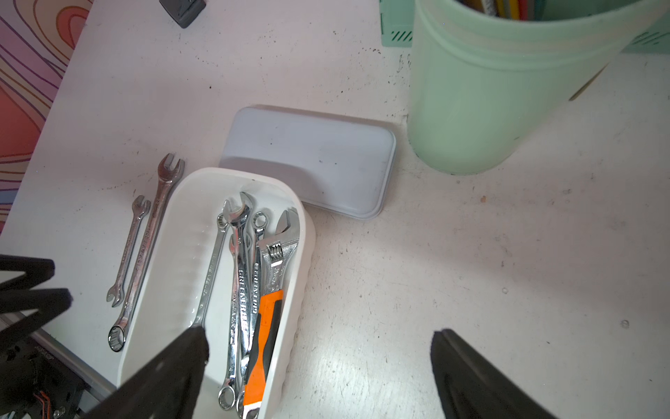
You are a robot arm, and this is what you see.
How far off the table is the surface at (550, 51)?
~151mm

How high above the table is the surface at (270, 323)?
~17mm

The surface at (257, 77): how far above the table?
~0mm

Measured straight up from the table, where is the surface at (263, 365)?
~20mm

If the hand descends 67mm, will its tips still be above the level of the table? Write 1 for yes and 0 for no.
1

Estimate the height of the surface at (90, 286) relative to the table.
~0mm

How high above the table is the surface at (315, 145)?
~27mm

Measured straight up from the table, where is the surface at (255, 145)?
~25mm

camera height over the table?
~256mm

